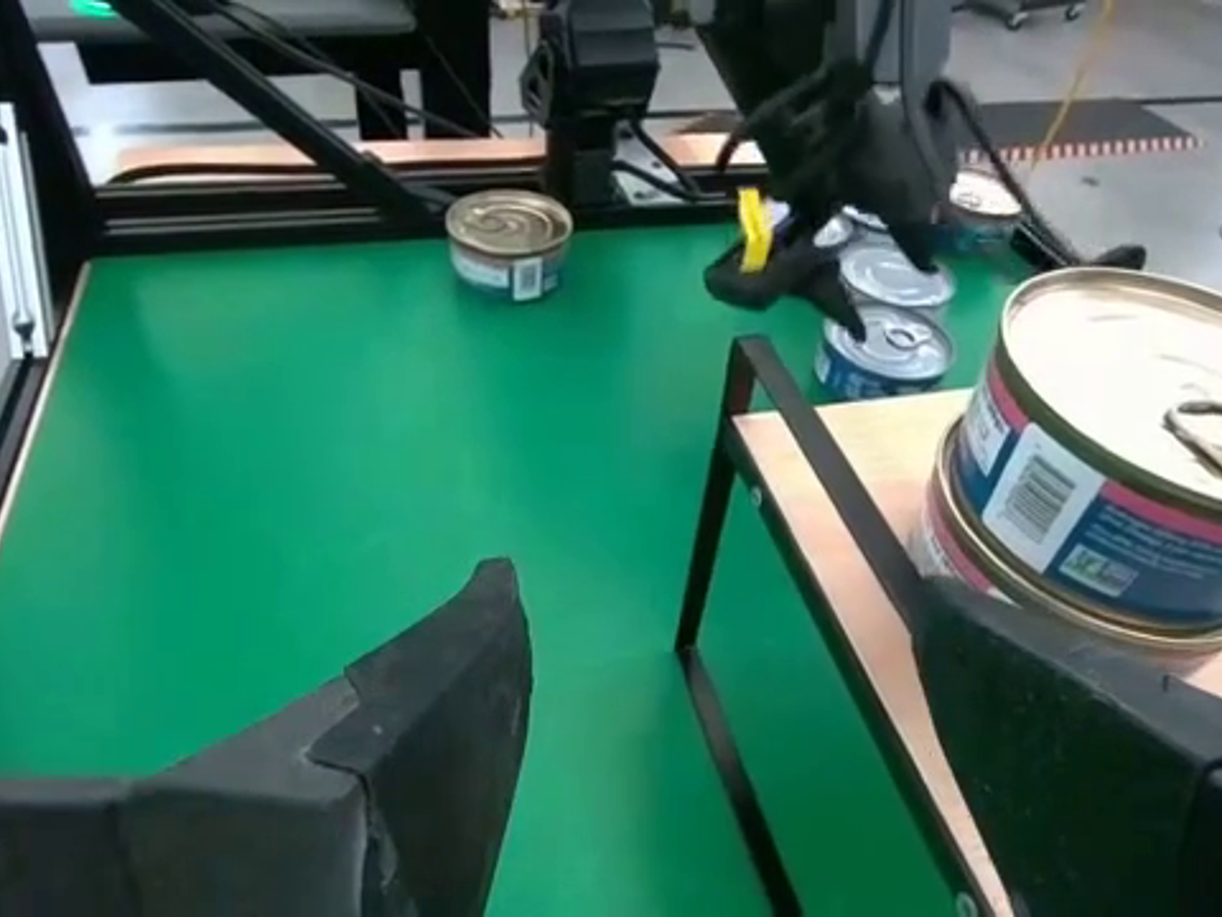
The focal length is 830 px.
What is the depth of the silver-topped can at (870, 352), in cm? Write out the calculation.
Actual size ≈ 8.7 cm
Endpoints: (821, 352), (953, 352)
Size in the image = 953 - 821 = 132 px
Depth = focal length × actual size / size in the image = 830 × 8.7 / 132 = 54.7 cm
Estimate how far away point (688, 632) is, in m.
0.38
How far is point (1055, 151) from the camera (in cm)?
308.4
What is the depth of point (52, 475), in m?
0.42
